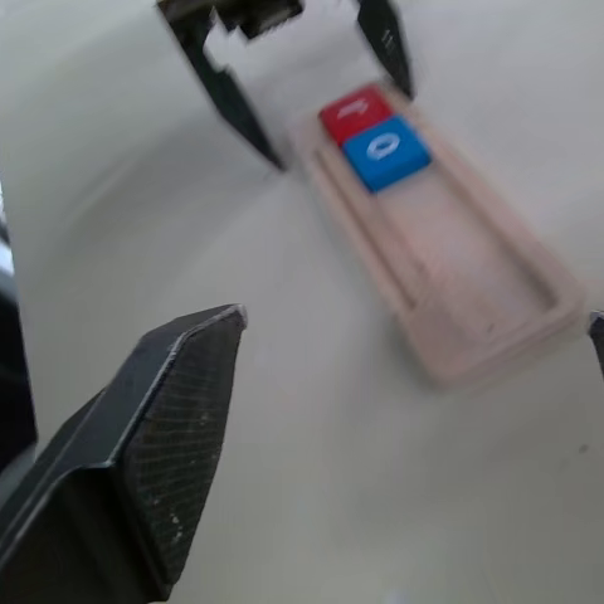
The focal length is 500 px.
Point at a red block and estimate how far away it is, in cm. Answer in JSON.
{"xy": [361, 110], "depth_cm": 24.6}
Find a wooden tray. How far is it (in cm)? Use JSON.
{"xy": [473, 290], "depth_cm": 18.1}
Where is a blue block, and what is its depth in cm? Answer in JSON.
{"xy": [384, 154], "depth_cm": 22.5}
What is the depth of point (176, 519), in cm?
6.8
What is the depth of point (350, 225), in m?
0.215
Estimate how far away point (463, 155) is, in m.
0.219
